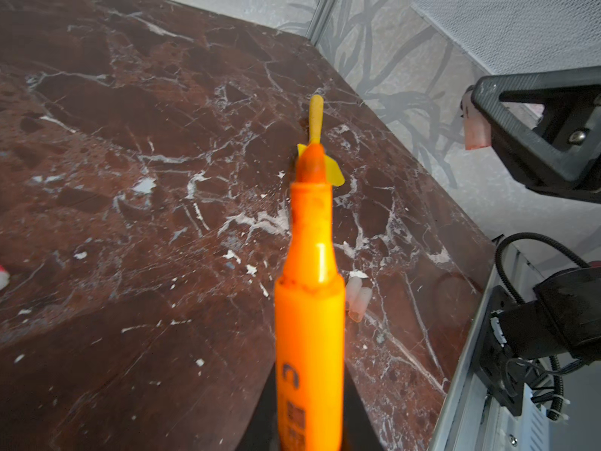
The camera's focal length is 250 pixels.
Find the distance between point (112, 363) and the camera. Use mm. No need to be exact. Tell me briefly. The distance from the camera to point (112, 363) is 169 millimetres.
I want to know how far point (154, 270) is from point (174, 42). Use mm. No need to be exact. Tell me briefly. Taking depth into account, point (154, 270) and point (174, 42) are 358 millimetres apart.
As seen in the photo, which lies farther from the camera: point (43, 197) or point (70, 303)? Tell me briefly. Of point (43, 197) and point (70, 303), the one farther from the camera is point (43, 197).
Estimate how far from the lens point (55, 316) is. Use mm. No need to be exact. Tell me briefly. The depth of point (55, 316) is 170 millimetres.
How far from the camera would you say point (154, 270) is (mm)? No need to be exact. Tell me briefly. The camera sees point (154, 270) at a depth of 210 millimetres.
